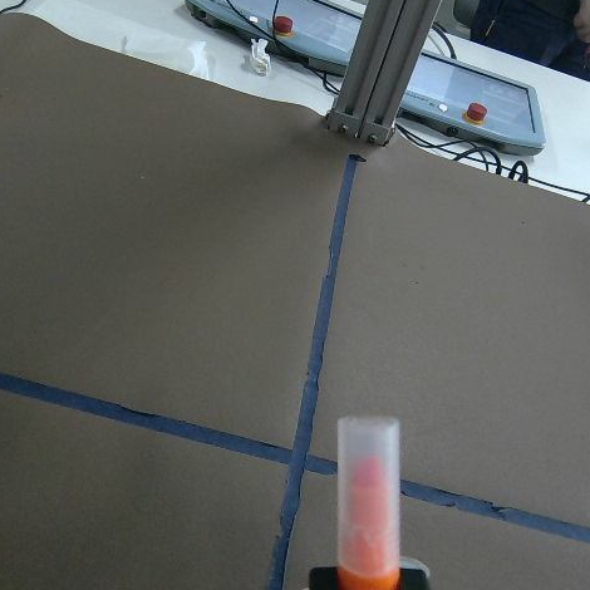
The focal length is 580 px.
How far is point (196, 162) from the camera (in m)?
0.52
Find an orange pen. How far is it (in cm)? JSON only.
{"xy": [368, 509], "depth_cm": 15.6}
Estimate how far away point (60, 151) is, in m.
0.48
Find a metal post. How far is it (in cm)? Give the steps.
Position in the image: (370, 63)
Edges: (354, 46), (413, 68)
Size in the image = √((413 − 354)² + (68 − 46)²) = 63 px
Actual size ≈ 5.9 cm
Distance = focal length × actual size ÷ size in the image = 580 × 5.9 ÷ 63 = 54.3 cm
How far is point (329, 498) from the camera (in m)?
0.34
